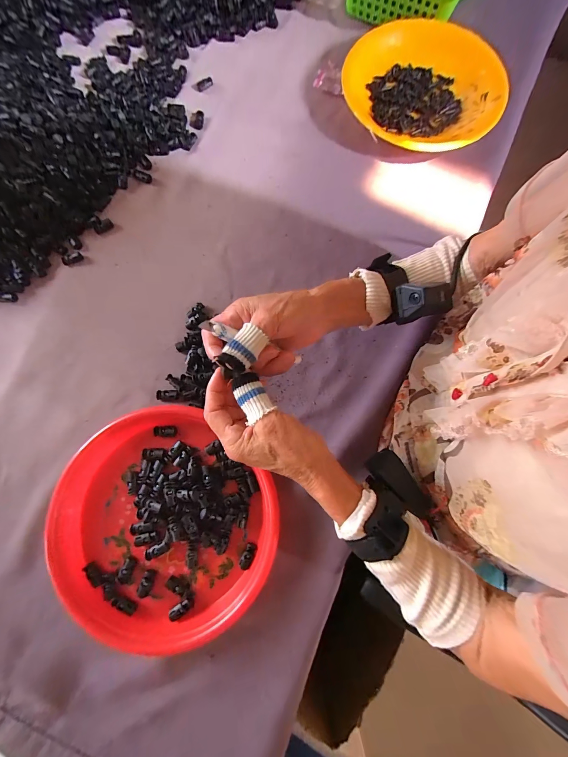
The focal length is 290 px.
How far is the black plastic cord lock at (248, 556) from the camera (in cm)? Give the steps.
Endpoints: (253, 542), (242, 570)
True size ~ 3.5 cm
Apparent size = sqrt((253 - 242)**2 + (570 - 542)**2) = 30 px
Distance from the camera = focal length * true size / apparent size = 290 * 3.5 / 30 = 33.8 cm
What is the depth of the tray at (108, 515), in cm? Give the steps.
Endpoints: (161, 405), (161, 657)
True size ~ 29.5 cm
Apparent size = 657 - 405 = 252 px
Distance from the camera = focal length * true size / apparent size = 290 * 29.5 / 252 = 33.9 cm
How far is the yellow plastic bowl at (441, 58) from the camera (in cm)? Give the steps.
Endpoints: (340, 85), (509, 85)
True size ~ 26.9 cm
Apparent size = 509 - 340 = 169 px
Distance from the camera = focal length * true size / apparent size = 290 * 26.9 / 169 = 46.2 cm
